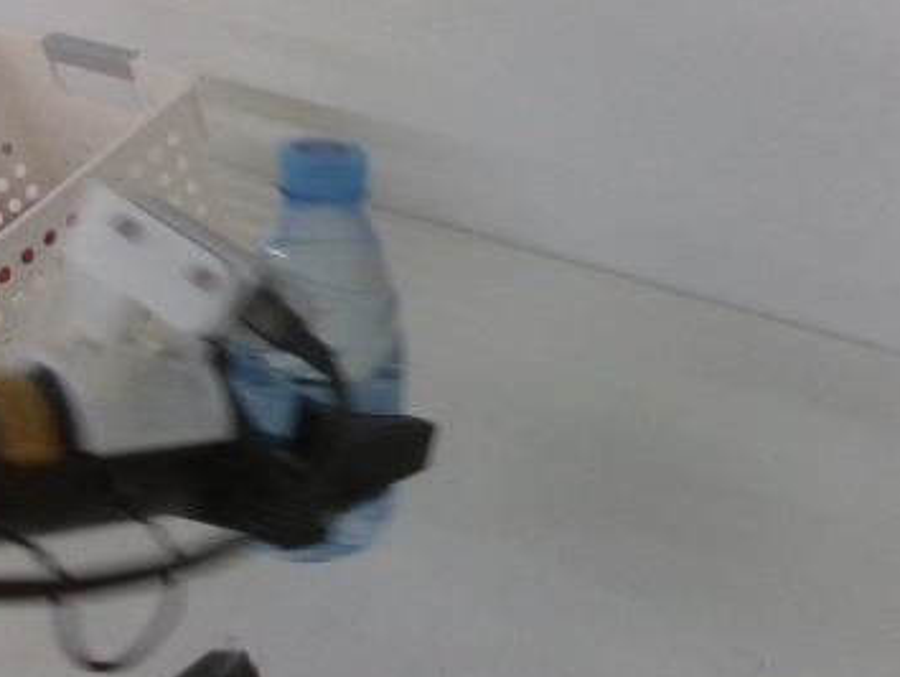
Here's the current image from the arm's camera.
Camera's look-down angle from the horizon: 41°
